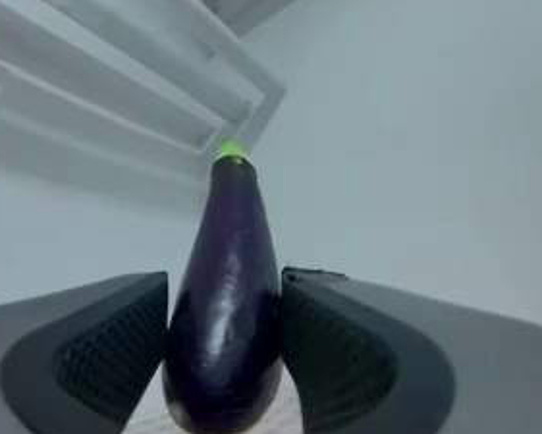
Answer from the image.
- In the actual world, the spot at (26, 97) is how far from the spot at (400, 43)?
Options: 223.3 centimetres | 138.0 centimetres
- 138.0 centimetres
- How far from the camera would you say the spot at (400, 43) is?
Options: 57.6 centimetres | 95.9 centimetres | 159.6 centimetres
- 95.9 centimetres
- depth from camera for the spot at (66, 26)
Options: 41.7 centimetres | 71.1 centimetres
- 71.1 centimetres
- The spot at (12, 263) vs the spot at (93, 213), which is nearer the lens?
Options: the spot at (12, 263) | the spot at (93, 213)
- the spot at (12, 263)
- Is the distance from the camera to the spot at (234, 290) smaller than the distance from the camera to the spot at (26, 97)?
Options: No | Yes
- Yes
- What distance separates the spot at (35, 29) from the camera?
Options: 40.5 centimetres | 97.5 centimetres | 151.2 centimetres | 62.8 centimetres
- 62.8 centimetres
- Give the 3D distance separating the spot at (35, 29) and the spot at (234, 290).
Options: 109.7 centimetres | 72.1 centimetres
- 109.7 centimetres
